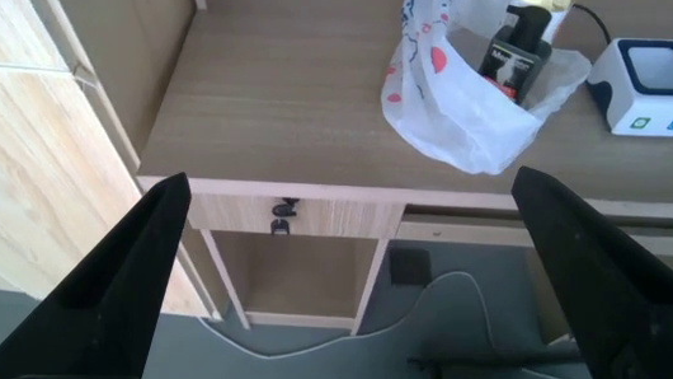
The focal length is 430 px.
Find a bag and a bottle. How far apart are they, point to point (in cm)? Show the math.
Bag: pixel (453, 116), depth ≈ 44.3 cm
Bottle: pixel (518, 54), depth ≈ 45.0 cm
Gap in the image plane ≈ 10.0 cm
Depth gap = 45.0 − 44.3 = 0.7 cm
Distance = √(gap in the image plane² + depth gap²) = √(10.0² + 0.7²) = 10.0 cm
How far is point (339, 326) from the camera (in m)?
1.036
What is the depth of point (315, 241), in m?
1.068
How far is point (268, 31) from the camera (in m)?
0.614
